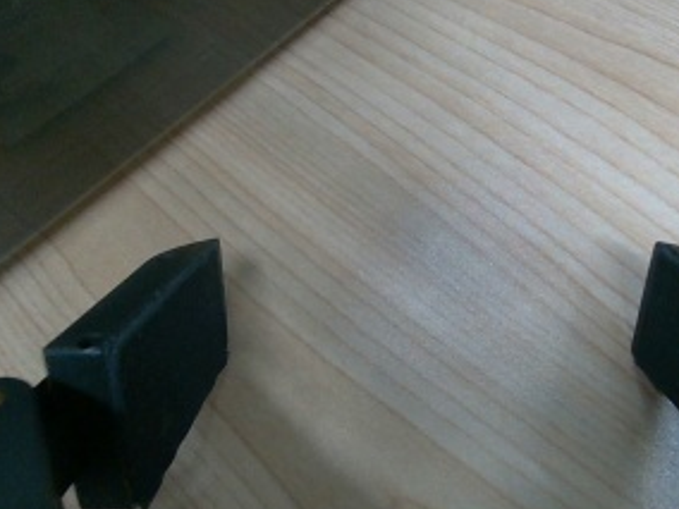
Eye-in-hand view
**I need to know: is the table at [543, 142] over 0.07 m from the camera?
A: No B: Yes**
B: Yes

**From this vantage point, how far off is the spot at [271, 436]?
A: 0.24 m B: 0.15 m C: 0.10 m**
C: 0.10 m

**I want to know how far the spot at [326, 168] is from the camera.
A: 0.22 m B: 0.12 m C: 0.07 m**
B: 0.12 m

